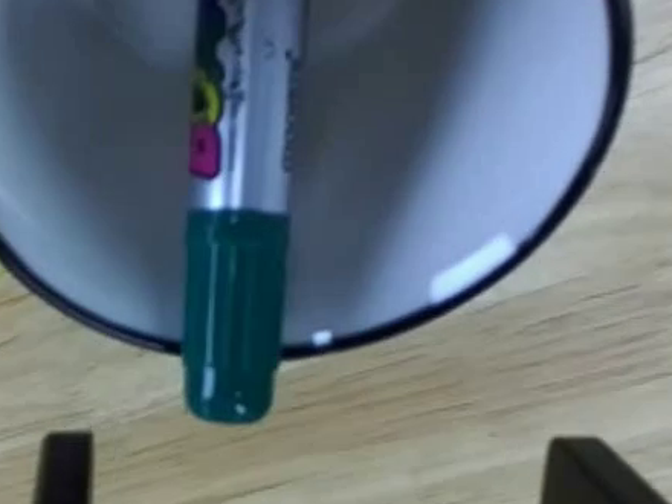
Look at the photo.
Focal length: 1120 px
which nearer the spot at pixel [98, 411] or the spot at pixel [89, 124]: The spot at pixel [89, 124].
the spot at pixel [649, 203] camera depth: 30.0 centimetres.
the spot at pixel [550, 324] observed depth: 32.5 centimetres.
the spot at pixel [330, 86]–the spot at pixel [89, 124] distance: 5.1 centimetres.
